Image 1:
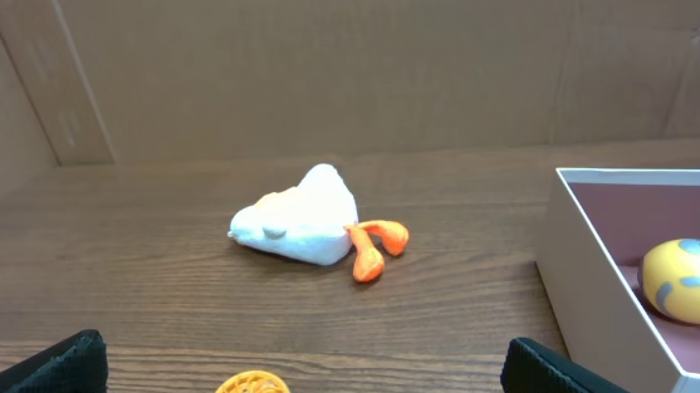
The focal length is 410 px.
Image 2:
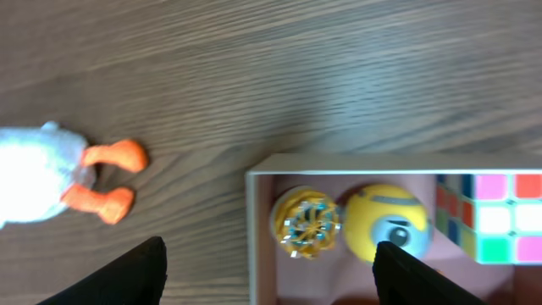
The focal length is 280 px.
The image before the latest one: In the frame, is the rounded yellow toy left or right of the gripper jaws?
Right
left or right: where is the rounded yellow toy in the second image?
Right
